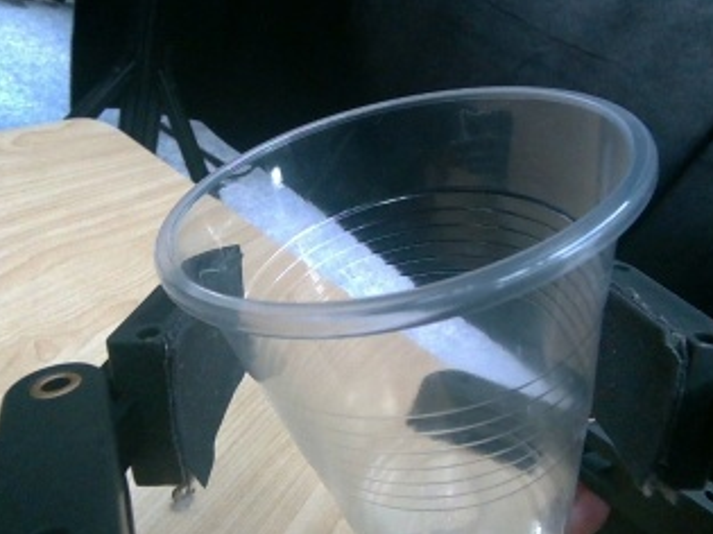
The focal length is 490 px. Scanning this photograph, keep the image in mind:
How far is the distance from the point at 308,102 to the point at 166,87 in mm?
374

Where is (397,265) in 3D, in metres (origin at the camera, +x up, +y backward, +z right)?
(0.000, -0.145, 0.012)

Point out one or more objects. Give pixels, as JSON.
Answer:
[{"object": "clear plastic cup", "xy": [408, 256]}]

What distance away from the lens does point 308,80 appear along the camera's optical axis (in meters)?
1.217

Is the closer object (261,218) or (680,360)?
(680,360)

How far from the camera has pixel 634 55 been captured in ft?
2.831

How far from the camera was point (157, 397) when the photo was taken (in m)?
0.073

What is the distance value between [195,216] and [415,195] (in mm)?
64

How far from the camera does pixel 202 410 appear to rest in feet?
0.270

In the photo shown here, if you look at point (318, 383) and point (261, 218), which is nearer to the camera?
point (318, 383)

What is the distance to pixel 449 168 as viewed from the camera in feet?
0.410

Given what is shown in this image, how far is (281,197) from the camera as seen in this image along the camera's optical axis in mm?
121

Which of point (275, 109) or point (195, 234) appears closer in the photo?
point (195, 234)

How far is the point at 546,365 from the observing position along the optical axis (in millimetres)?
68

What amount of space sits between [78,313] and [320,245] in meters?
0.206

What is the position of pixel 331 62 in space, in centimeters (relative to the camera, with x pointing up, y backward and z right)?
(49.0, -116.8, -6.0)

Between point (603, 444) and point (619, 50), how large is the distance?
0.961 meters

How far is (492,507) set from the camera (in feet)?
0.273
